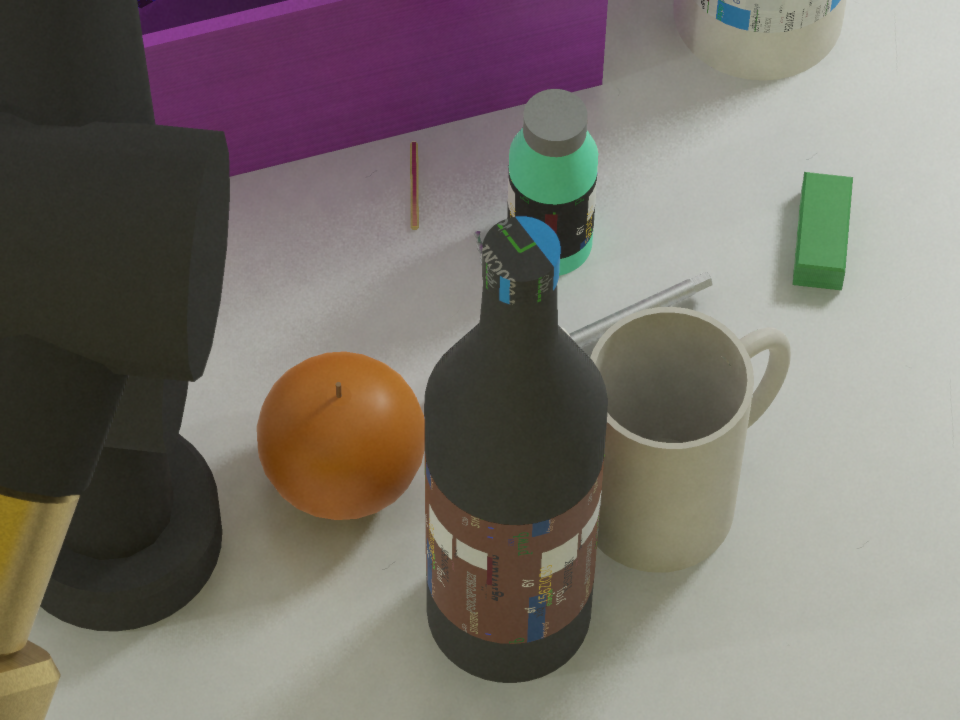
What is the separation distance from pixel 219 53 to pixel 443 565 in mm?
286

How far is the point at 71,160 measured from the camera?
0.941 metres

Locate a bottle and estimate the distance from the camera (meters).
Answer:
(513, 472), 1.326 meters

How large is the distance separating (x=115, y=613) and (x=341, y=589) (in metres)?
0.106

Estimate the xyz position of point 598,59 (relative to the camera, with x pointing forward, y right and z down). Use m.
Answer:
(1.644, 0.060, -0.151)

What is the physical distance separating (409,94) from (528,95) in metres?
0.068

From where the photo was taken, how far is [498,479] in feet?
4.359

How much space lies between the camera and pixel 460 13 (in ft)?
5.173

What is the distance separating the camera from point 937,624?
1.505 m

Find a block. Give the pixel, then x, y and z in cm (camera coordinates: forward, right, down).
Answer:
(823, 231), at (159.5, 16.8, -6.3)

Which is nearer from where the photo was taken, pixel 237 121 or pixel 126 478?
pixel 126 478

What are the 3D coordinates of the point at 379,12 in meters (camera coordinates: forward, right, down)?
(1.557, -0.048, -0.166)

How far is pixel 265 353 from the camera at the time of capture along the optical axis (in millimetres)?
1578

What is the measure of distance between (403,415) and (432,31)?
207 mm

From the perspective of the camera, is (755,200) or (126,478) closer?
(126,478)

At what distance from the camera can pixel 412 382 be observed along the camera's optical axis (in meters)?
1.570

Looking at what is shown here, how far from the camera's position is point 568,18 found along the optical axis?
1.607 m

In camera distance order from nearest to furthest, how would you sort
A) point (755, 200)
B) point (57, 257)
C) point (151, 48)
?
point (57, 257), point (151, 48), point (755, 200)

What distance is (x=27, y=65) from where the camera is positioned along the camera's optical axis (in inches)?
37.86
